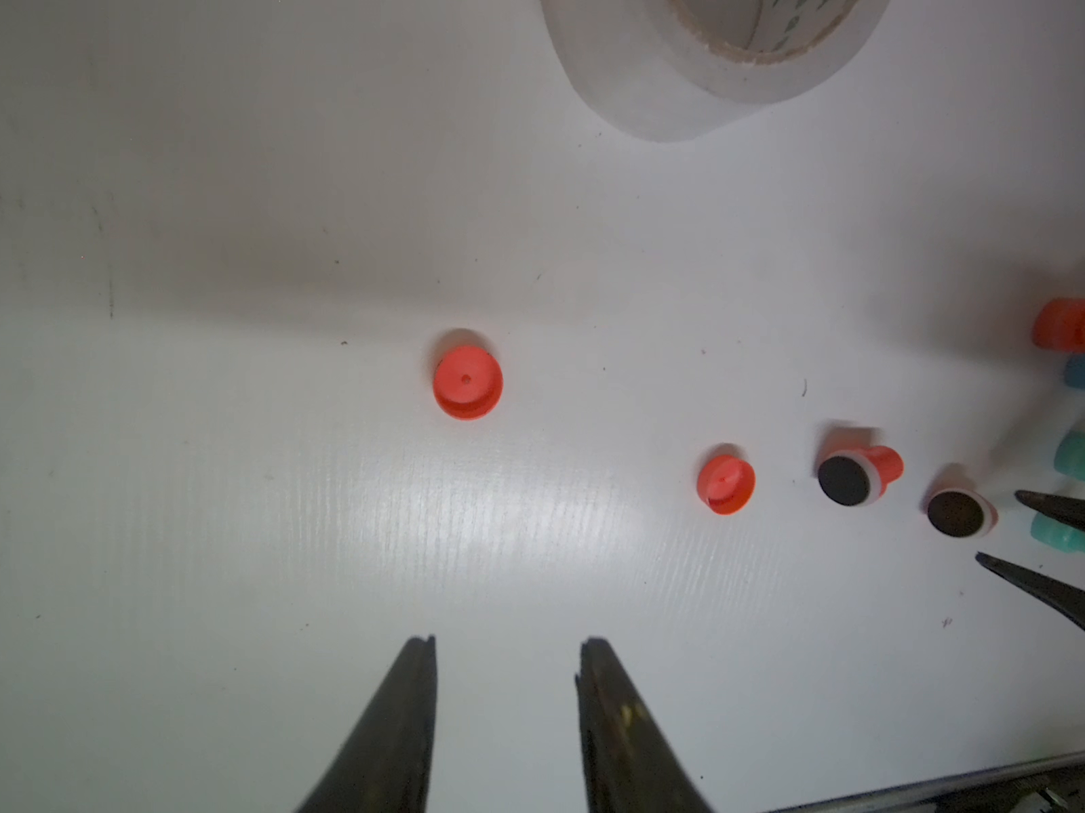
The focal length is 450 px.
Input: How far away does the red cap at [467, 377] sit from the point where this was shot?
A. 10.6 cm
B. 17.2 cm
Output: B
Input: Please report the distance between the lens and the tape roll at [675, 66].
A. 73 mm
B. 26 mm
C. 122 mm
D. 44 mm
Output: C
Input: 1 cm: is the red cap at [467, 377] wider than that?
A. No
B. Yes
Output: B
